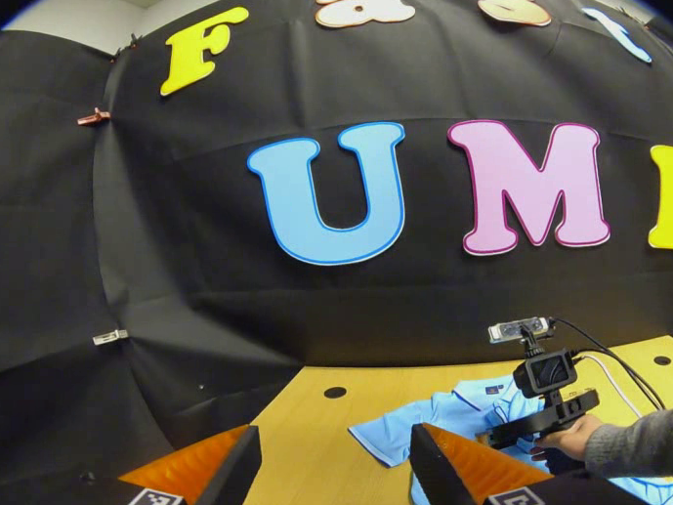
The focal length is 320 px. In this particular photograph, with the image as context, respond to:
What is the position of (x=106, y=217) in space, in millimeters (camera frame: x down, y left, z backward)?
(-115, 542, -596)

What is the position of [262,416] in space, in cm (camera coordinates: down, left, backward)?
(40.0, 16.3, -57.7)

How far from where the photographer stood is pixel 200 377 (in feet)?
2.294

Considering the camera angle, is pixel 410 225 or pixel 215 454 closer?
pixel 215 454

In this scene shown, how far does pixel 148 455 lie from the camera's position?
0.506 m

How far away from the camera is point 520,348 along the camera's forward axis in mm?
626

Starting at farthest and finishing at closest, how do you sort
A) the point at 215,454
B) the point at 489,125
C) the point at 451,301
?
the point at 451,301 > the point at 489,125 > the point at 215,454

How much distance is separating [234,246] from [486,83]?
680mm

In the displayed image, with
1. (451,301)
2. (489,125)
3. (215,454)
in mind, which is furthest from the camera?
(451,301)

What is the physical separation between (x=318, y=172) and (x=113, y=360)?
25.52 inches

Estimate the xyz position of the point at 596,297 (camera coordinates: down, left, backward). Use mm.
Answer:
(90, -583, -515)

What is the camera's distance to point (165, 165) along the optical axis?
644mm

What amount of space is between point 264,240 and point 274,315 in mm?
207

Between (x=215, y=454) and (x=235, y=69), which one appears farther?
(x=235, y=69)

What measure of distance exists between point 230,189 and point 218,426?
70.7 cm

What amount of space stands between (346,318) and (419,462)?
585mm

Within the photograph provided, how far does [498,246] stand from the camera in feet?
1.834

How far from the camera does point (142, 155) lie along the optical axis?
639 mm

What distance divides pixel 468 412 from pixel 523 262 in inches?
14.08

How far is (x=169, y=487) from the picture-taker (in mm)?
64

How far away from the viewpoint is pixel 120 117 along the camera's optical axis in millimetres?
615

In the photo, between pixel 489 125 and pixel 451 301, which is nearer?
pixel 489 125

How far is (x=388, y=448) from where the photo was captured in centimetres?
42.1
